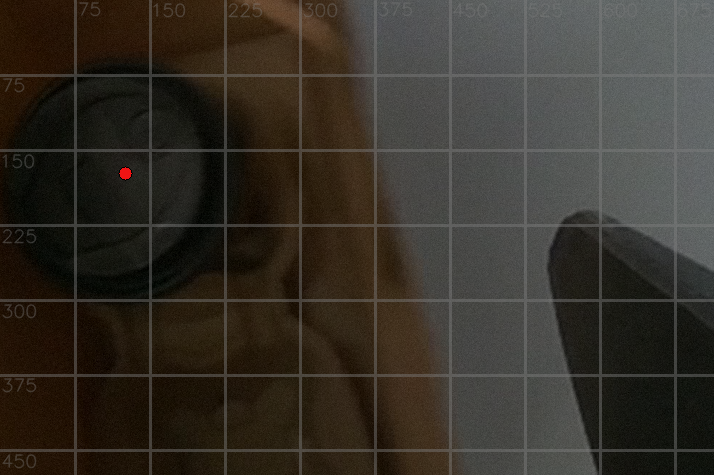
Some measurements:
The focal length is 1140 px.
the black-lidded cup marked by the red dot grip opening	0.08 m
